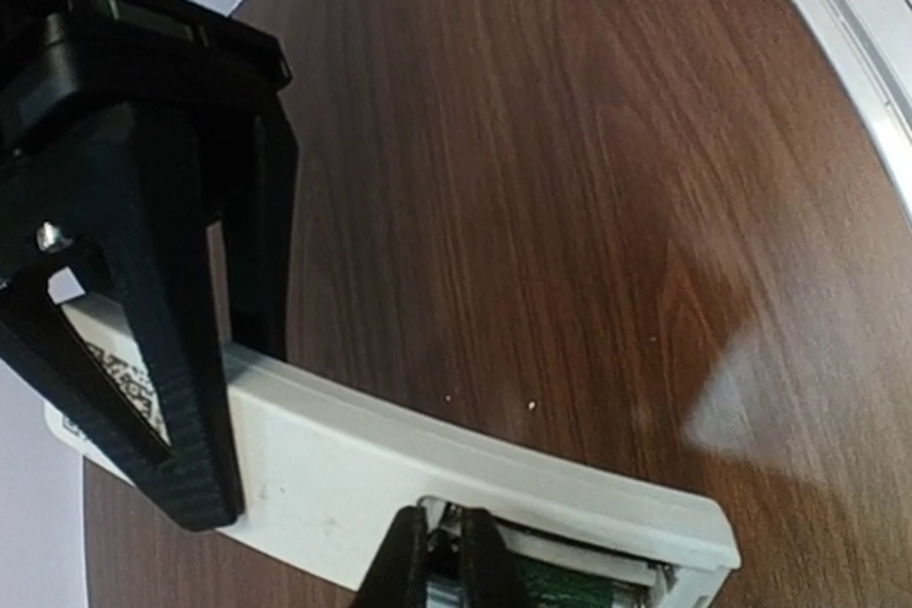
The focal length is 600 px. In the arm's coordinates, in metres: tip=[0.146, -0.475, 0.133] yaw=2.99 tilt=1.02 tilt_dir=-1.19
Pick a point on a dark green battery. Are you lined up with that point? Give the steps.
Dark green battery: pixel (592, 600)
Going straight down, the gripper lands at: (458, 531)
Offset right in the image ≈ 0.017 m
Offset up in the image ≈ -0.015 m
Image right, in the arm's axes = (cos(yaw), sin(yaw)) = (cos(2.99), sin(2.99)) = (-0.989, 0.151)
Image up, in the arm's axes = (-sin(yaw), cos(yaw)) = (-0.151, -0.989)
Move = offset right · image right + offset up · image up = 0.017 · (-0.989, 0.151) + (-0.015) · (-0.151, -0.989) = (-0.015, 0.017) m
Goal = tip + move = (0.146, -0.475) + (-0.015, 0.017) = (0.131, -0.458) m
Length of the move = √((-0.015)² + 0.017²) = 0.023 m
Lined up (within 0.02 m)? 0.023 ≥ 0.02, so no
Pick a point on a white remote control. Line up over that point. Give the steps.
White remote control: pixel (388, 463)
Going straight down, the gripper lands at: (458, 531)
Offset right in the image ≈ -0.007 m
Offset up in the image ≈ 0.012 m
Image right, in the arm's axes = (cos(yaw), sin(yaw)) = (cos(2.99), sin(2.99)) = (-0.989, 0.151)
Image up, in the arm's axes = (-sin(yaw), cos(yaw)) = (-0.151, -0.989)
Move = offset right · image right + offset up · image up = -0.007 · (-0.989, 0.151) + 0.012 · (-0.151, -0.989) = (0.005, -0.013) m
Goal = tip + move = (0.146, -0.475) + (0.005, -0.013) = (0.151, -0.488) m
Length of the move = √(0.005² + (-0.013)²) = 0.014 m
Lined up to begin with (within 0.02 m)? 0.014 < 0.02, so yes
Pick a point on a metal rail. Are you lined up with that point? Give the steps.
Metal rail: pixel (902, 117)
Going straight down, the gripper lands at: (458, 531)
Offset right in the image ≈ 0.103 m
Offset up in the image ≈ 0.110 m
Image right, in the arm's axes = (cos(yaw), sin(yaw)) = (cos(2.99), sin(2.99)) = (-0.989, 0.151)
Image up, in the arm's axes = (-sin(yaw), cos(yaw)) = (-0.151, -0.989)
Move = offset right · image right + offset up · image up = 0.103 · (-0.989, 0.151) + 0.110 · (-0.151, -0.989) = (-0.118, -0.093) m
Goal = tip + move = (0.146, -0.475) + (-0.118, -0.093) = (0.028, -0.568) m
Length of the move = √((-0.118)² + (-0.093)²) = 0.150 m
Lined up (within 0.02 m)? 0.150 ≥ 0.02, so no
